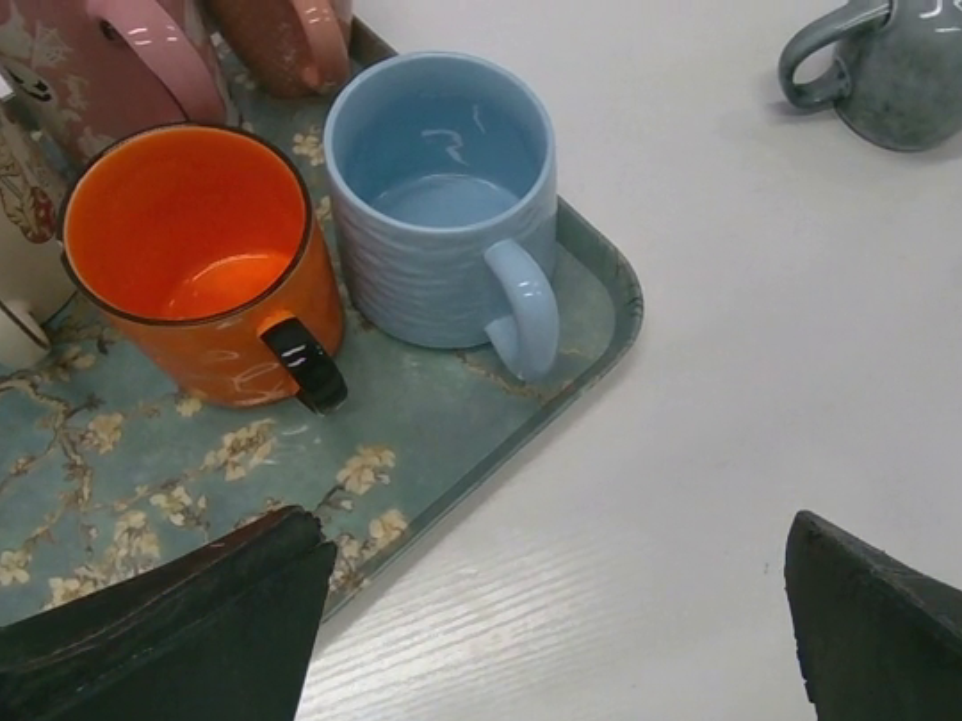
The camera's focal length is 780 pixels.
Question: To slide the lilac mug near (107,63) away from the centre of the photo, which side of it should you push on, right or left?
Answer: right

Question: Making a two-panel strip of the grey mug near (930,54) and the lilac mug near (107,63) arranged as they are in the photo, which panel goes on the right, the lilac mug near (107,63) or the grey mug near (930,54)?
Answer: the grey mug

